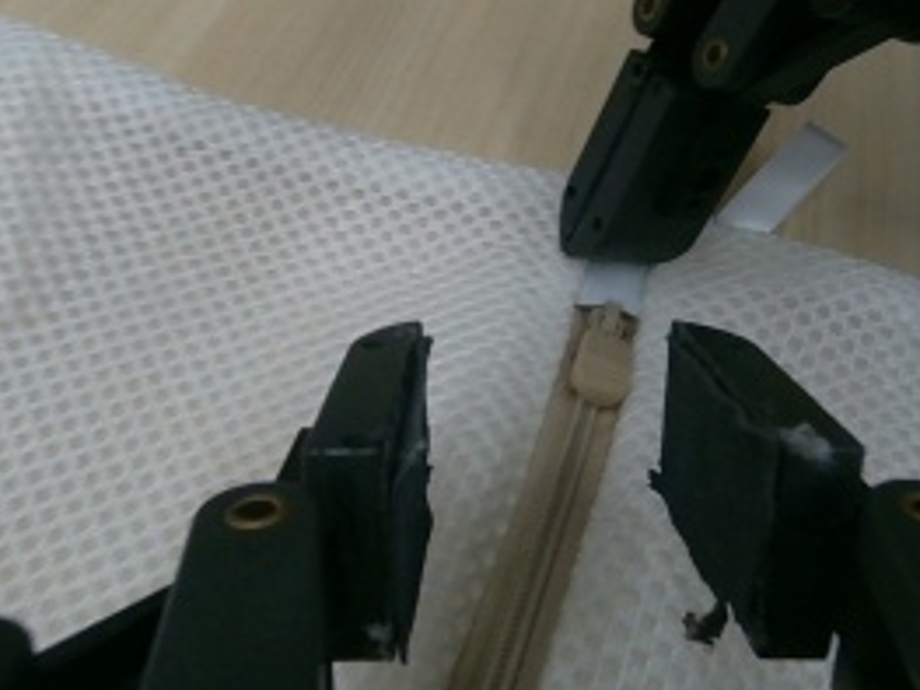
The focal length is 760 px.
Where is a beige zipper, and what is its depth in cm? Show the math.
Location: (498, 667)
Edge pixels: (512, 522), (578, 545)
Size in the image = √((578 - 512)² + (545 - 522)²) = 70 px
Physical size ≈ 1.2 cm
Distance = focal length × physical size / size in the image = 760 × 1.2 / 70 = 13.0 cm
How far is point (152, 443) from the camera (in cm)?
13.1
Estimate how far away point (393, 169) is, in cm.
16.1
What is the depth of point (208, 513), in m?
0.068
